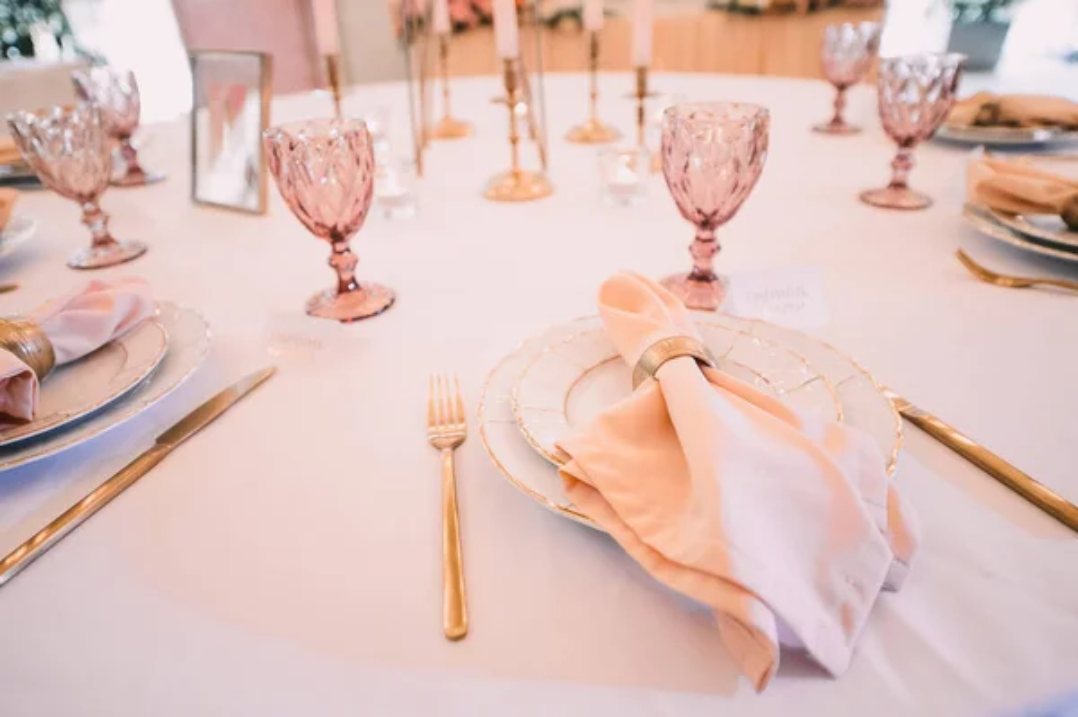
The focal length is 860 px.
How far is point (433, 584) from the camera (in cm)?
47.1
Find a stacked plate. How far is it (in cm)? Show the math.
Position in the image: (600, 381)
Edge pixels: (478, 414), (866, 374)
Apparent size = √((866 − 478)² + (414 − 374)²) = 390 px
Actual size ≈ 25.5 cm
Depth = focal length × actual size / apparent size = 860 × 25.5 / 390 = 56.2 cm
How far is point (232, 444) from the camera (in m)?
0.59
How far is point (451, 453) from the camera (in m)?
0.56
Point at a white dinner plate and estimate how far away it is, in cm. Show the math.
Position in the image: (543, 471)
Edge pixels: (478, 428), (874, 381)
Apparent size = √((874 − 478)² + (428 − 381)²) = 399 px
Actual size ≈ 24.7 cm
Depth = focal length × actual size / apparent size = 860 × 24.7 / 399 = 53.2 cm
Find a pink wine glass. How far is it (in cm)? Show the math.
Position in the image: (710, 182)
Edge pixels: (694, 308), (721, 103)
Apparent size = √((721 − 694)² + (308 − 103)²) = 207 px
Actual size ≈ 17.6 cm
Depth = focal length × actual size / apparent size = 860 × 17.6 / 207 = 73.1 cm
